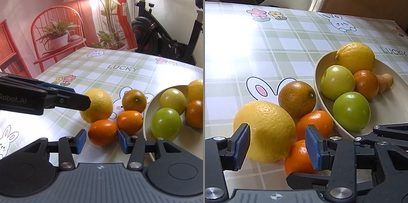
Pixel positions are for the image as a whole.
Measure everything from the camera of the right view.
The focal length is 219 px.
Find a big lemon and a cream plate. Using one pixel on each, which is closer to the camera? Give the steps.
Big lemon: pixel (265, 131), depth: about 17.7 cm
Cream plate: pixel (401, 111), depth: about 30.5 cm
Compare the depths: 17.7 < 30.5
Closer: big lemon
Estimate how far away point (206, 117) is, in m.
0.224
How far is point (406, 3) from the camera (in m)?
0.596
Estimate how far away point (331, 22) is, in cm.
46.9
